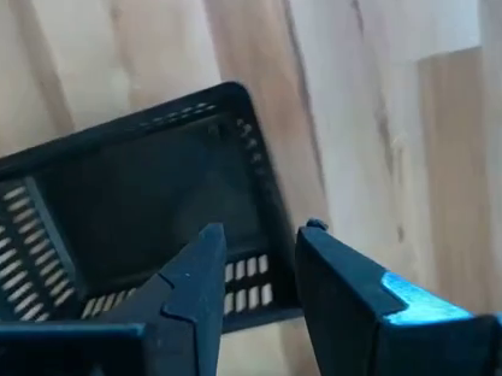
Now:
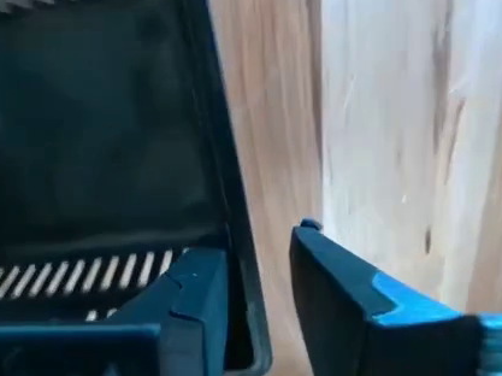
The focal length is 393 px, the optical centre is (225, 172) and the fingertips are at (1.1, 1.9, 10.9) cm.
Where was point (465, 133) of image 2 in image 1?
[407, 166]
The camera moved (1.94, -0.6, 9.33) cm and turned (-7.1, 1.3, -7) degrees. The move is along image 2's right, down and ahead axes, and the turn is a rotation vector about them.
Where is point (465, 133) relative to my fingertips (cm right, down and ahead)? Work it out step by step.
Match in image 1: (407, 166)
Lens distortion: small
With the camera's turn undone = (407, 166) rotated by (7.1, -1.3, 7) degrees = (400, 139)
Parallax in x = 400 - 465 = -65 px
Pixels from centre = 400 - 225 = 175 px
Depth = (focal length × move right - pixels from centre × move ahead) / parallax = (393 × 1.94 - 175 × 9.33) / (-65) = (762.42 - 1632.75) / (-65) = -870.33 / (-65) = 13.4 cm
Right of the camera = (x - centre x) × depth / focal length = (465 - 225) × 13.4 / 393 = 8.2 cm
Down from the camera = (y - centre y) × depth / focal length = (133 - 172) × 13.4 / 393 = -1.3 cm
Offset = (right, down, depth) - fingertips = (8.2, -1.3, 13.4) - (1.1, 1.9, 10.9) = (7.1, -3.2, 2.5) cm
Is that point where the fingertips would close? no
